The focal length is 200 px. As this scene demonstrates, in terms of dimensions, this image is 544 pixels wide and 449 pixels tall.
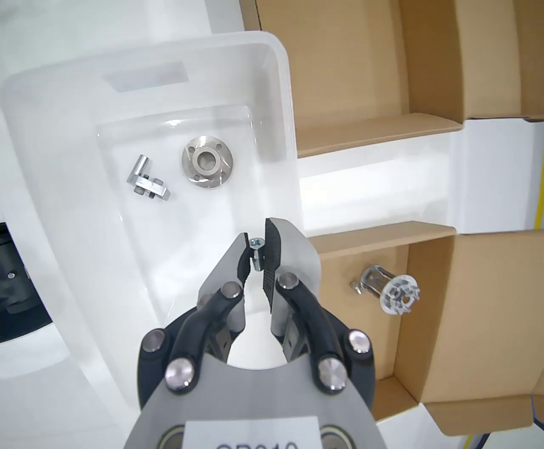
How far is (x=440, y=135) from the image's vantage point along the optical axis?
0.290 metres

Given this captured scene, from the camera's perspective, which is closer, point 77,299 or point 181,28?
point 181,28

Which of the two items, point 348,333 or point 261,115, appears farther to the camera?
point 261,115

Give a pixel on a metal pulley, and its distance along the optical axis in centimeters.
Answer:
(394,290), 25.9 centimeters

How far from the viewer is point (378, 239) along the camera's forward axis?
240 millimetres

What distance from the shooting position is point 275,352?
0.326m

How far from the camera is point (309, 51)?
0.741 feet

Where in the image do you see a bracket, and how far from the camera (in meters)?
[147, 178], 0.230 meters

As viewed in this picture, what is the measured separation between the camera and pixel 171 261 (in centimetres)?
25.9

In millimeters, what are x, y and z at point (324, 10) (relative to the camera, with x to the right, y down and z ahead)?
(65, -245, 217)

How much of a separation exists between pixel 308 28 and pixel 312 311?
0.969 ft

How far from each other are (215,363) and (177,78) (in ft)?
0.645

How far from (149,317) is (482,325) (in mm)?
459

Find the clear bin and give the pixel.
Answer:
(277, 84)

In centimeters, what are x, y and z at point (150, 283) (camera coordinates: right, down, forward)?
(-15.3, 8.1, 26.1)

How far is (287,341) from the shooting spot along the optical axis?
87 mm

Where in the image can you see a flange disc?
[208,160]

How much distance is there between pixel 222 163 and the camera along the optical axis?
24.0 centimetres

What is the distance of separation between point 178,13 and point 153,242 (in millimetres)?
257

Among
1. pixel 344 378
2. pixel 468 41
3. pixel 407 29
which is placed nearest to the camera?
pixel 344 378

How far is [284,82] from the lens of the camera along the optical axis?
5.85 inches
